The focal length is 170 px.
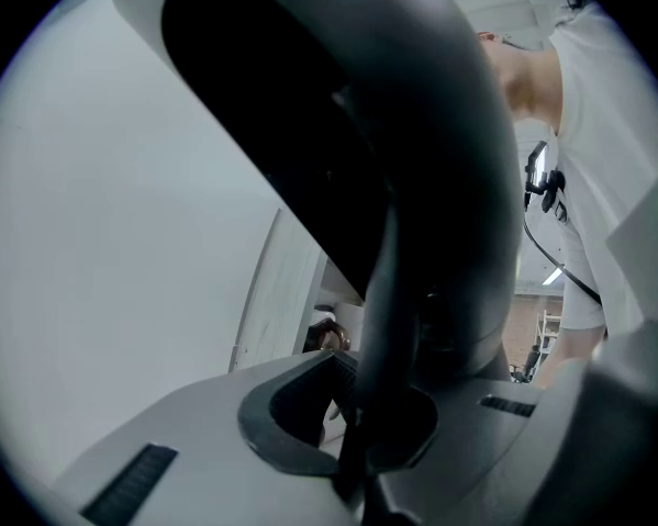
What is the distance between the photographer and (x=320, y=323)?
20.7 cm

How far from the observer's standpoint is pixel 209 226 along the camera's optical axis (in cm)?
21.9

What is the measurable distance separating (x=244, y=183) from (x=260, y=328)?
23.6 cm

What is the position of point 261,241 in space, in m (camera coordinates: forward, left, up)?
(0.271, 0.114, 0.038)

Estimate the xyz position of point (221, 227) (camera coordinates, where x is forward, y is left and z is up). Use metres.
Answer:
(0.232, 0.168, 0.056)

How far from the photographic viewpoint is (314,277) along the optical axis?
0.511ft

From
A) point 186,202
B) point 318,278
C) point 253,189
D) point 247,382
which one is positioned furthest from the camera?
point 253,189

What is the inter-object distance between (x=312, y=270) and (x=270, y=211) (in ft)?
0.598

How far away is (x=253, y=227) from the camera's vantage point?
26.3 cm

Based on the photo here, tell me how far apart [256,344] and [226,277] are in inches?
4.50

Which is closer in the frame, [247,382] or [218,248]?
[247,382]

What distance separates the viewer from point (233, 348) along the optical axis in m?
0.228

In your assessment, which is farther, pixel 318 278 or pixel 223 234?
pixel 223 234

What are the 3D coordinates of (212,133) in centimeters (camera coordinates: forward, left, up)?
(21.0, 20.1, 22.5)

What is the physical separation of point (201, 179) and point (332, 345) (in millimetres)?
312

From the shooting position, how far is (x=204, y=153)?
207 mm

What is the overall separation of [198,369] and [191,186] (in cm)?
28.2

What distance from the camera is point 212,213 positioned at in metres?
0.222

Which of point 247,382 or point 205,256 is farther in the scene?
point 205,256

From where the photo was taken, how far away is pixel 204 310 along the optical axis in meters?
0.210

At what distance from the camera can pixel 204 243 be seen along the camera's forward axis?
0.215m

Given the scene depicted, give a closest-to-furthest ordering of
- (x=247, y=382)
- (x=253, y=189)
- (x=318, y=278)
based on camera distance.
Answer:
1. (x=247, y=382)
2. (x=318, y=278)
3. (x=253, y=189)
